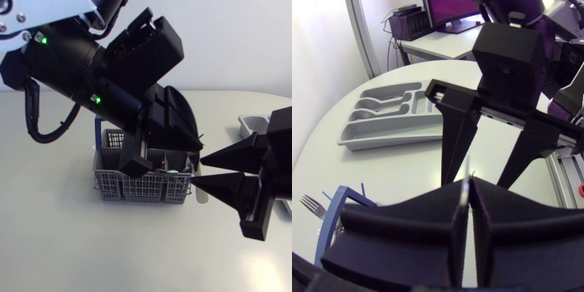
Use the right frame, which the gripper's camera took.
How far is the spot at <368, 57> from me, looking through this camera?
0.81 m
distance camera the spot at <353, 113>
0.60 m
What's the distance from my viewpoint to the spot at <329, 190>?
0.48 m
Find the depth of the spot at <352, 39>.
0.96 m
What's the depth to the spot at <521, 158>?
0.13 m
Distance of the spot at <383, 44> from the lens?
1.34 m
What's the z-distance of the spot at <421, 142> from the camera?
0.53 m
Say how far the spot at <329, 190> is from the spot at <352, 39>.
0.96 m
